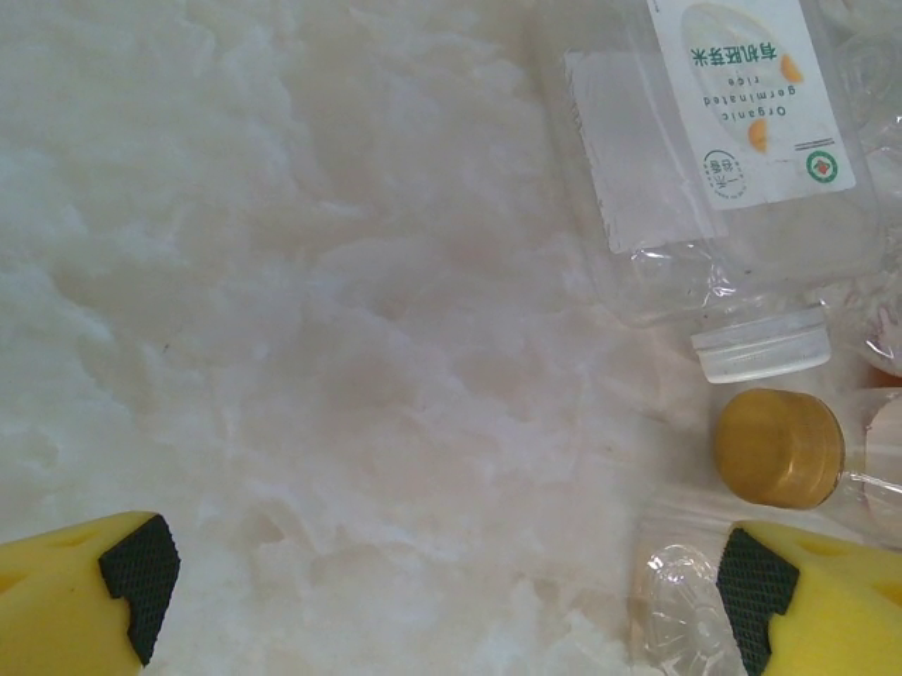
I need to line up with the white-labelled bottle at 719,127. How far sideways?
Roughly 0.086 meters to the right.
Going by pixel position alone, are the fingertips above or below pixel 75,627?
In the photo, the fingertips are above pixel 75,627.
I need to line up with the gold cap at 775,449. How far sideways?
Roughly 0.106 meters to the right.
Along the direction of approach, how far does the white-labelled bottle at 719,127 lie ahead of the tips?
Approx. 0.117 meters.
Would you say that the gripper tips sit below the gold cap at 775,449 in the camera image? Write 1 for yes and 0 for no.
1.
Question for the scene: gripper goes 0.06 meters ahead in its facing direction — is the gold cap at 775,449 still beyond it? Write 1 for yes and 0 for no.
1
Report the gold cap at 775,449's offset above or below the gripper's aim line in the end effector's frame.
Move the gripper 0.037 meters down.
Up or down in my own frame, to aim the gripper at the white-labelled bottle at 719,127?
Go up.
